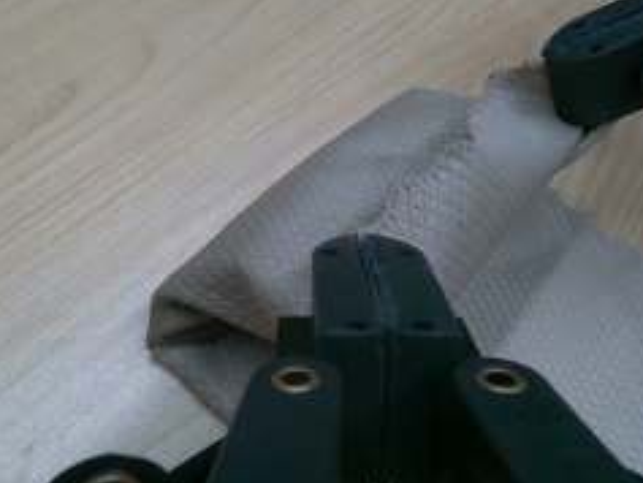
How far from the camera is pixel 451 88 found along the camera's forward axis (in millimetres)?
226

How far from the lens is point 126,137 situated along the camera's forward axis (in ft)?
0.619

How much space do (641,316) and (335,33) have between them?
0.488ft

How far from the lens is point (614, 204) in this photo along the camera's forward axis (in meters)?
0.204

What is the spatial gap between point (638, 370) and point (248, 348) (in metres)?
0.111

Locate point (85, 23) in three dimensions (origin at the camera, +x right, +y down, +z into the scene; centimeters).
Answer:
(-8.8, -8.1, 21.6)

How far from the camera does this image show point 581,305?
17.8cm

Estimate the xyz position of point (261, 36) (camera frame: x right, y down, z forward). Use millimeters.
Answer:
(-23, -79, 227)

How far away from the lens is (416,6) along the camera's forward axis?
25.2 cm

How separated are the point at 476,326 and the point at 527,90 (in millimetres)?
66

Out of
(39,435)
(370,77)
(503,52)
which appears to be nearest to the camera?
(39,435)

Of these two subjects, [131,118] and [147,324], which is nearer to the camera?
[147,324]

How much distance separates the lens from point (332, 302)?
0.086 metres

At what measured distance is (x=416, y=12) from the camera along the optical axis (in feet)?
0.820

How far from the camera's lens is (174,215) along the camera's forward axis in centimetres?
17.5

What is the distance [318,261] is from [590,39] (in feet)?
0.335

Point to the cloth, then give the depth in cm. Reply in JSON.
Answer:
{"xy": [595, 321], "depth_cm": 17.6}

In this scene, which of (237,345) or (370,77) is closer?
(237,345)
